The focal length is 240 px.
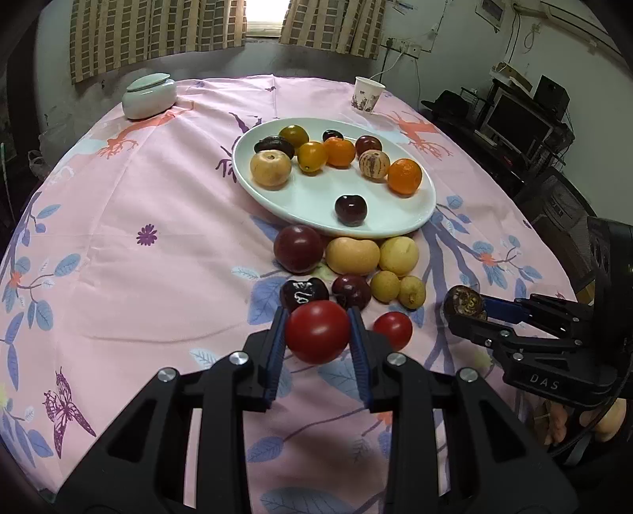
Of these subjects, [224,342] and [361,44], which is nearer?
[224,342]

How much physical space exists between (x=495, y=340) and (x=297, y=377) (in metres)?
0.138

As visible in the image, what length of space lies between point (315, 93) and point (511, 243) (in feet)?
1.864

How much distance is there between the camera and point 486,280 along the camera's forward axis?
0.778ft

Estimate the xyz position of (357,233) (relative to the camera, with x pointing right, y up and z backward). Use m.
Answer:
(0.034, 0.015, -0.202)

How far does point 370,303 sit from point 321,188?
0.487 feet

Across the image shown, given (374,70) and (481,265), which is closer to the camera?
(481,265)

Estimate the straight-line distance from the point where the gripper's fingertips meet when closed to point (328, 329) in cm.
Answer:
2.9

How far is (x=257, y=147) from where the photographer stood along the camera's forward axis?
0.266 m

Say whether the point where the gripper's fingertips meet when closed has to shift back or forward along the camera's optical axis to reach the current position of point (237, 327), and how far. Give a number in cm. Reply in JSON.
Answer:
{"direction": "forward", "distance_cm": 3.8}

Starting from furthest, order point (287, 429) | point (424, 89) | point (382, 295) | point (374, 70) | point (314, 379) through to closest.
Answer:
point (424, 89) → point (374, 70) → point (382, 295) → point (314, 379) → point (287, 429)

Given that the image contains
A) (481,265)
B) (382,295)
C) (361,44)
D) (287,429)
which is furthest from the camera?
(361,44)

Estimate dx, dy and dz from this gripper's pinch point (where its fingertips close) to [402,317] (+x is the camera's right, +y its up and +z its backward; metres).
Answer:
(0.064, -0.014, -0.038)

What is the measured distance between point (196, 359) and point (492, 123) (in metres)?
1.797

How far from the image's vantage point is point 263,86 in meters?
0.527

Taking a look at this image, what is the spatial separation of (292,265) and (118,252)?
17.9 centimetres

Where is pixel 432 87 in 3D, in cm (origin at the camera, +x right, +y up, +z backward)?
(71.0, 99.8, -111.3)

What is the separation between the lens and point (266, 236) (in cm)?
22.4

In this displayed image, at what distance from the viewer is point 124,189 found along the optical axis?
23.4cm

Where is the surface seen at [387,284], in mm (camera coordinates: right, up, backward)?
(57, -27, -189)

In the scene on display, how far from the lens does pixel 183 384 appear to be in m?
0.067

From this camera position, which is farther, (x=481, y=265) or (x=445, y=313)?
(x=481, y=265)

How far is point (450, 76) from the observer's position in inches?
41.07

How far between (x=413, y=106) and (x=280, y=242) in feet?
4.868

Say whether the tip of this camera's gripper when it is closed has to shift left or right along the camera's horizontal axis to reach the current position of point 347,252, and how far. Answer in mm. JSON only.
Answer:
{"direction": "right", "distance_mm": 25}

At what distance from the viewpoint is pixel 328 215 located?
25.2cm

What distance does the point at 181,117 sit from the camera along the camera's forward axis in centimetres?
37.4
